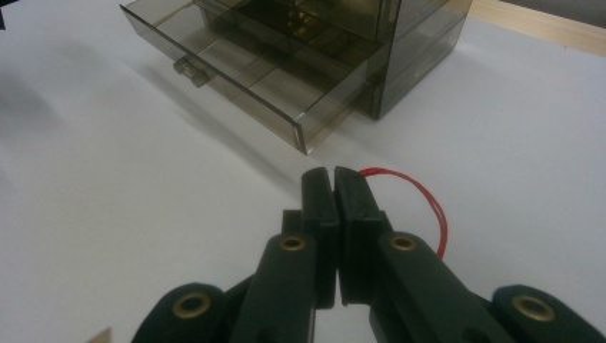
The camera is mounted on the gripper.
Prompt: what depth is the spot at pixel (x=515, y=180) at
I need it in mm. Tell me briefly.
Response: 216mm or so.

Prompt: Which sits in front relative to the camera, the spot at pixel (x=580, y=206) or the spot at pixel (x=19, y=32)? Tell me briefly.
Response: the spot at pixel (x=580, y=206)

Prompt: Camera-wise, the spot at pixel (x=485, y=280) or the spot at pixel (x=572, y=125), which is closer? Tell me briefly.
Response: The spot at pixel (x=485, y=280), by the look of it.

